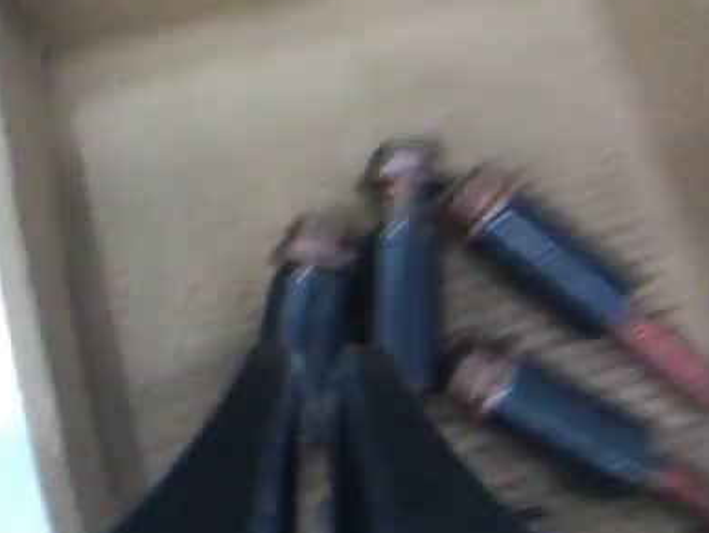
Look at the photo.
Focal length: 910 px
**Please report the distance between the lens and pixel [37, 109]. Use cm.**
The camera is 19.6 centimetres from pixel [37, 109].

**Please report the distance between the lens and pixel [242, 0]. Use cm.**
The camera is 20.9 centimetres from pixel [242, 0].

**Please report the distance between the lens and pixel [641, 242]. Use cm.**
The camera is 21.9 centimetres from pixel [641, 242].

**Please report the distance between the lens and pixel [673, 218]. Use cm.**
The camera is 21.1 centimetres from pixel [673, 218].

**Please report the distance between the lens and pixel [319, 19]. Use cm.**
The camera is 21.7 centimetres from pixel [319, 19].

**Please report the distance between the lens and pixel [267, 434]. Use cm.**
The camera is 9.3 centimetres from pixel [267, 434].

